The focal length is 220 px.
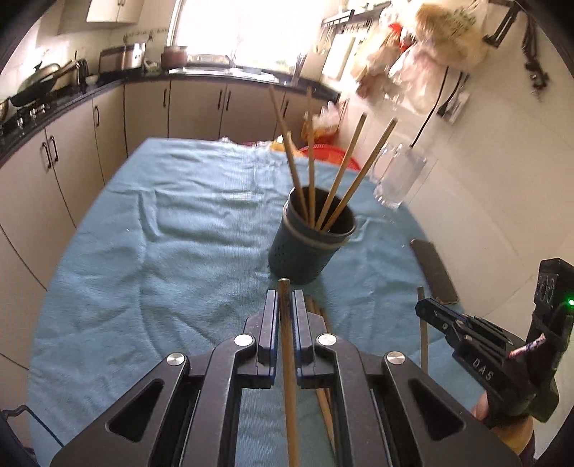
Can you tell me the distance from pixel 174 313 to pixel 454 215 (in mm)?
683

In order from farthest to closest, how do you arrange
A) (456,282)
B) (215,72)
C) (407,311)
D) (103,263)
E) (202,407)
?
1. (215,72)
2. (456,282)
3. (407,311)
4. (103,263)
5. (202,407)

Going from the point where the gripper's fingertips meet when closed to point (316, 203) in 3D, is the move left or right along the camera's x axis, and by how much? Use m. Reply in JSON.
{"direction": "right", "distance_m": 0.039}

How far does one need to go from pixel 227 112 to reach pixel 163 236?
1263mm

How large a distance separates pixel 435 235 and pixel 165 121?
1.605 metres

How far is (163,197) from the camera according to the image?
1.058 ft

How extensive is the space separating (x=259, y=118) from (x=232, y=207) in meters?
1.190

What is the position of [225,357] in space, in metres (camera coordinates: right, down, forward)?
(-0.020, 0.039, 0.064)

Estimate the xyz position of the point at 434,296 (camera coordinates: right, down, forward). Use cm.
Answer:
(27.9, 10.7, 33.5)

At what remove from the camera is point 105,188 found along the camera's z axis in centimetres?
29.6

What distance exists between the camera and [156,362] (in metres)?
0.169

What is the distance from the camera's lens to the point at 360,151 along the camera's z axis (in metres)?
0.985

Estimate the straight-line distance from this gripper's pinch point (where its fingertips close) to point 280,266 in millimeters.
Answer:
141

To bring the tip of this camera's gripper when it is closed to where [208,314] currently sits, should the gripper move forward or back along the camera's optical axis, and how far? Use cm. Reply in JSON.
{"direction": "forward", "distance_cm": 9.5}

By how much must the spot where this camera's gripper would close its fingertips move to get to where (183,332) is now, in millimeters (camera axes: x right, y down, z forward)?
(-108, 64, 71)

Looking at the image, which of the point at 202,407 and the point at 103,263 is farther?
the point at 103,263

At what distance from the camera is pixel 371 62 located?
2.217ft

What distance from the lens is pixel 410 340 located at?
266 millimetres

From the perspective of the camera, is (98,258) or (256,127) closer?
(98,258)

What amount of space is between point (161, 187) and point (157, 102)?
1.236 metres

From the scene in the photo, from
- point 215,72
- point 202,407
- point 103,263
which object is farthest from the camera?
point 215,72

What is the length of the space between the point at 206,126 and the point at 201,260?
4.367 ft

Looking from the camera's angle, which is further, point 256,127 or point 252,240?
point 256,127

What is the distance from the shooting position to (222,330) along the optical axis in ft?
0.713

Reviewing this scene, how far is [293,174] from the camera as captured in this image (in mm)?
231

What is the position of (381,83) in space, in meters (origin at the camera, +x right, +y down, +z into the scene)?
(0.435, -0.707, 0.746)

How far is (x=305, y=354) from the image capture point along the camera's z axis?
71 millimetres
